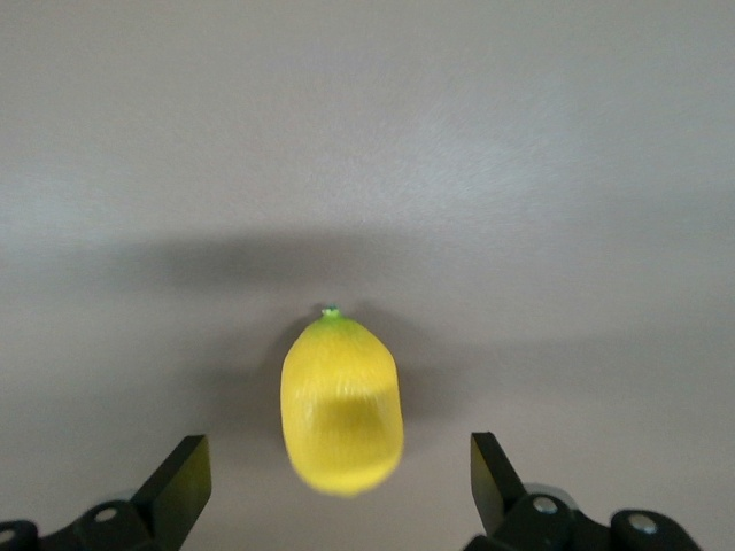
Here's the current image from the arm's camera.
- jaw tip to the lemon at <341, 403> distance: 3 centimeters
